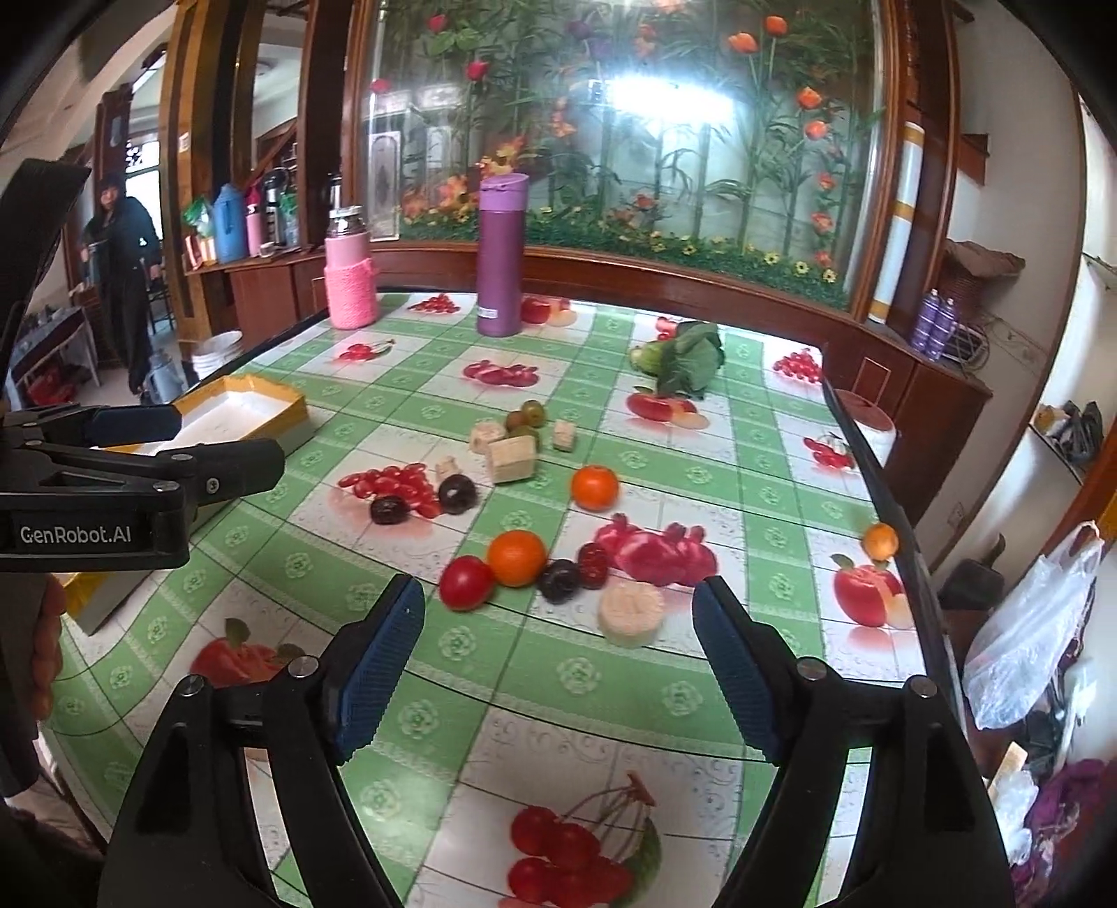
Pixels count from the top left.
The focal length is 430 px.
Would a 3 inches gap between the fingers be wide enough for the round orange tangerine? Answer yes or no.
yes
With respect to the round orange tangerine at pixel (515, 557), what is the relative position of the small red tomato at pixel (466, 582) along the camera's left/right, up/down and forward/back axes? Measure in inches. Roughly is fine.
left by 1, then down by 0, then back by 1
